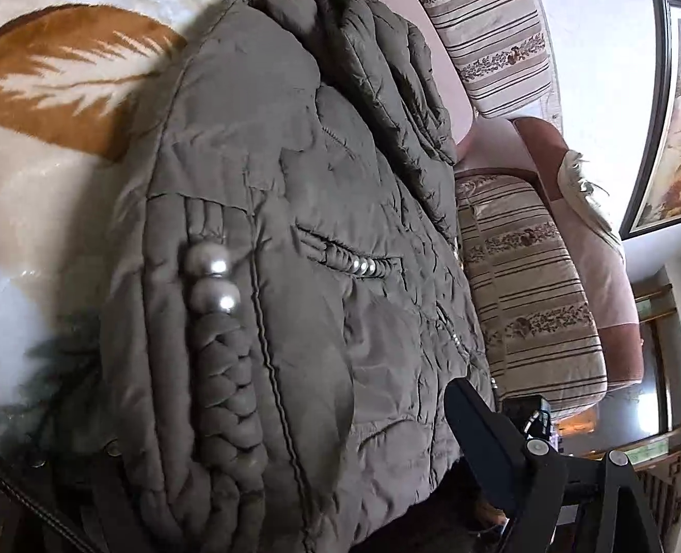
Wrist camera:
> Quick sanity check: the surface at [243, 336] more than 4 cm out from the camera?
Yes.
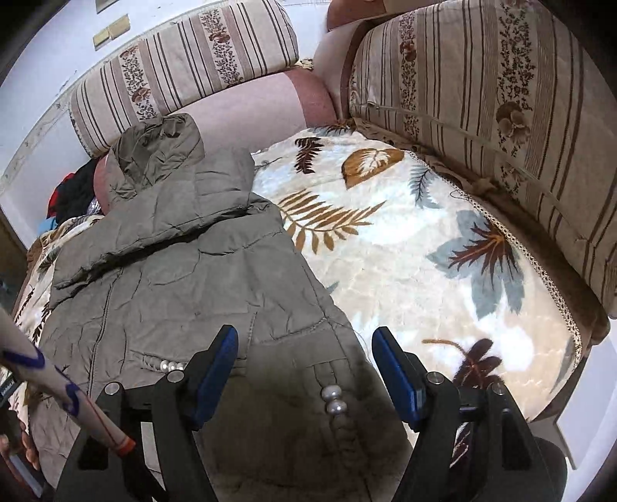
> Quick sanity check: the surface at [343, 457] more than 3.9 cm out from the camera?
Yes.
